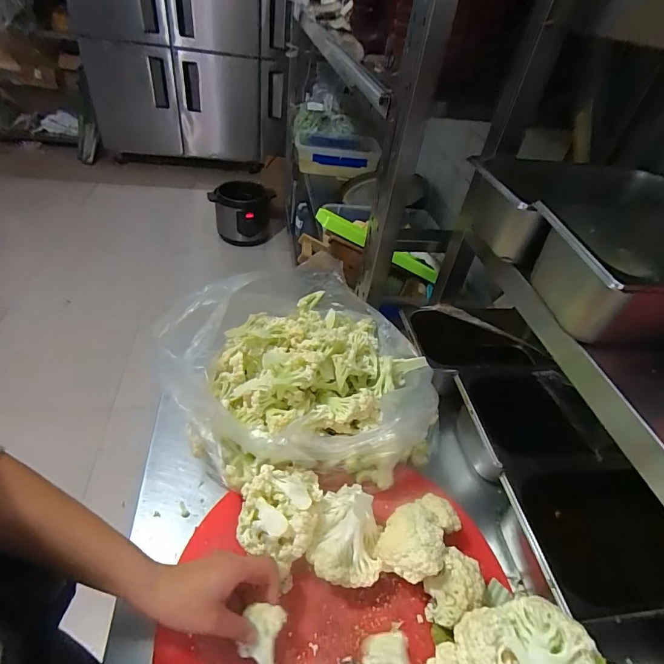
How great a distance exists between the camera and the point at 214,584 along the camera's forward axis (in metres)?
0.376

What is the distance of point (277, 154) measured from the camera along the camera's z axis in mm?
2422

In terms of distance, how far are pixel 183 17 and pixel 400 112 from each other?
7.053 feet

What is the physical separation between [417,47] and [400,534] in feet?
2.206

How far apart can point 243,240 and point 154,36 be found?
1.116 meters

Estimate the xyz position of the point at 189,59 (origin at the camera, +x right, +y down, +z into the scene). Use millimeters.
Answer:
(-762, -1458, 2100)

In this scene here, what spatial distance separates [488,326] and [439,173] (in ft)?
2.461

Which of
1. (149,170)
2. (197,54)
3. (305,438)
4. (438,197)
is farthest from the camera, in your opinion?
(149,170)

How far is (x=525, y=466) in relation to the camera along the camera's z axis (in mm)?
527

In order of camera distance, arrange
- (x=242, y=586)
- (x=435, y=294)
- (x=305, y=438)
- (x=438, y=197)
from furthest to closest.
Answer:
(x=438, y=197) > (x=435, y=294) > (x=305, y=438) > (x=242, y=586)

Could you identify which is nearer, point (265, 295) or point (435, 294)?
point (265, 295)

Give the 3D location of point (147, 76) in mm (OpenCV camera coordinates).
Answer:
(-1029, -1424, 2192)

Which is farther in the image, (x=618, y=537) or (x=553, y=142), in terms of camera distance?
(x=553, y=142)

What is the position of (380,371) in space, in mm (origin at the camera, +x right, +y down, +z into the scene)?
(74, 61, 600)

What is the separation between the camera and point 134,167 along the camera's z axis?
2.484m

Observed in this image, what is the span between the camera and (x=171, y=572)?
0.378 meters

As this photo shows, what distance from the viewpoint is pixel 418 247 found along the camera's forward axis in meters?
0.741

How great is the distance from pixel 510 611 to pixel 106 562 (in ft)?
1.218

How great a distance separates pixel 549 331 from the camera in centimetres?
73.7

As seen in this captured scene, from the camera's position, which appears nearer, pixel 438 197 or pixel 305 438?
pixel 305 438

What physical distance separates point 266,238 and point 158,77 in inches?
41.87

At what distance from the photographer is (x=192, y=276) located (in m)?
2.486

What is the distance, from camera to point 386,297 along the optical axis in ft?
2.984
